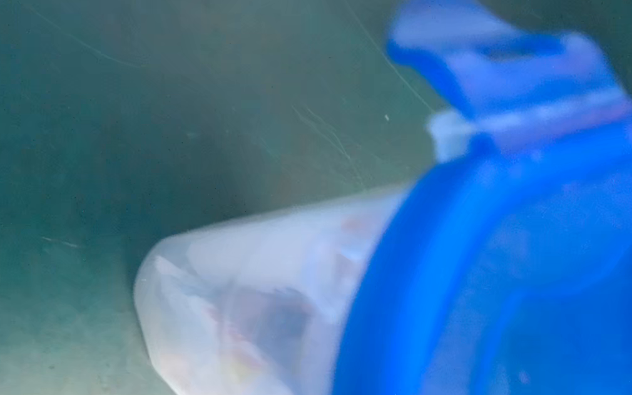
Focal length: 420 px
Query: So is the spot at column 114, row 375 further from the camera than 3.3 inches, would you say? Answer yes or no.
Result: yes
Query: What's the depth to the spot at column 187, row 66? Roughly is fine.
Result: 18 centimeters
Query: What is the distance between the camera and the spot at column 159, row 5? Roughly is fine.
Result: 17 centimeters
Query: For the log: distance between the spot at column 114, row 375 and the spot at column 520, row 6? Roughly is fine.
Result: 31 centimeters
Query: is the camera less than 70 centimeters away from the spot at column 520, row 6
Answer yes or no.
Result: yes
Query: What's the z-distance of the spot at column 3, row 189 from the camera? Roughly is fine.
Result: 13 centimeters
